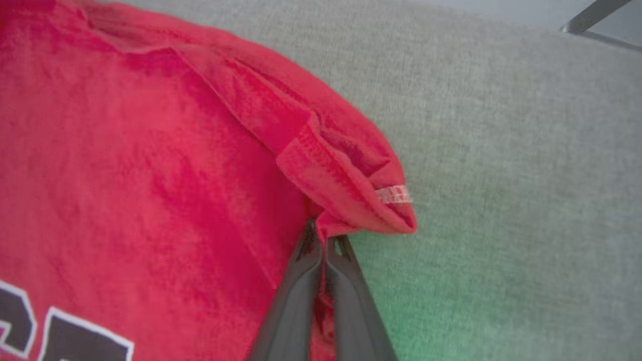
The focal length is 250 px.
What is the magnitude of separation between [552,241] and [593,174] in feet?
0.152

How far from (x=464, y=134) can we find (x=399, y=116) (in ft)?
0.117

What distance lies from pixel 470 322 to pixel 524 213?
62 mm

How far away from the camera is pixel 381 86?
138mm

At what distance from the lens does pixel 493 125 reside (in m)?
0.132

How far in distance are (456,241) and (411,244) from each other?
23 millimetres

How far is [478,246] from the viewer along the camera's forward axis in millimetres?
125

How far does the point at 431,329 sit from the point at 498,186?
0.081m

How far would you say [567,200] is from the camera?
127 millimetres

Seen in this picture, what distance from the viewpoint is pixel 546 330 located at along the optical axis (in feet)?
0.392

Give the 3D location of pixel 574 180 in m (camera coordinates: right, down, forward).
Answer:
(0.139, 0.001, 0.129)

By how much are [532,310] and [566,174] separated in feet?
0.245

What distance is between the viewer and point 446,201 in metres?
0.127

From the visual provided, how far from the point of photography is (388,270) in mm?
125

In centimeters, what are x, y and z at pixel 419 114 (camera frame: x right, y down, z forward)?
(5.5, -3.5, 13.6)

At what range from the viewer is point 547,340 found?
11.9 cm

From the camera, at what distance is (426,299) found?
12.4 cm

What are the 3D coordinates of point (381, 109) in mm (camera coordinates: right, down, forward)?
(35, -39, 137)
